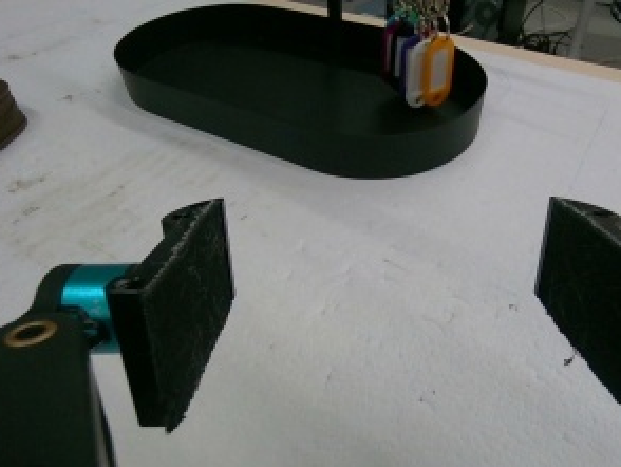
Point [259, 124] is 2.2 cm above the table.
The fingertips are 8.3 cm off the table.
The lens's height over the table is 16.9 cm.
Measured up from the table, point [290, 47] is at 0.0 cm.
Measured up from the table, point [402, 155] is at 1.6 cm.
